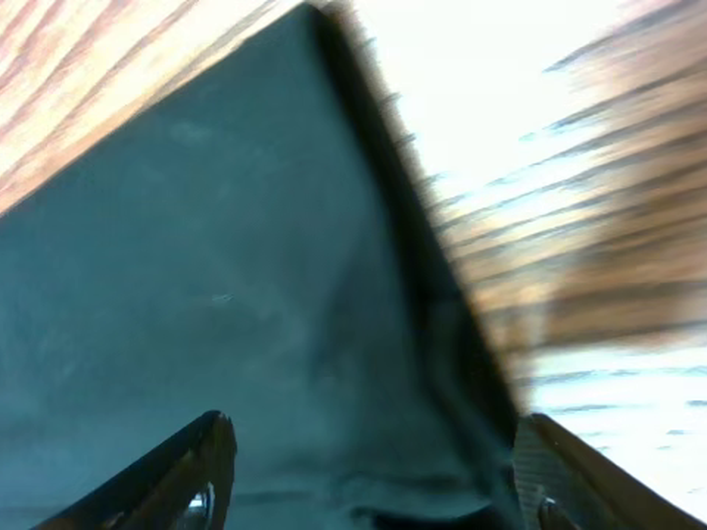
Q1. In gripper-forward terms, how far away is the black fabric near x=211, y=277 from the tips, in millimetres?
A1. 51mm

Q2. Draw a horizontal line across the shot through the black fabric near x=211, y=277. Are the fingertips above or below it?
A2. below

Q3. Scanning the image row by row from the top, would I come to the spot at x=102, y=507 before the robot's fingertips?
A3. no

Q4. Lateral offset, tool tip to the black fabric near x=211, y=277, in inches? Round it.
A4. left 2in

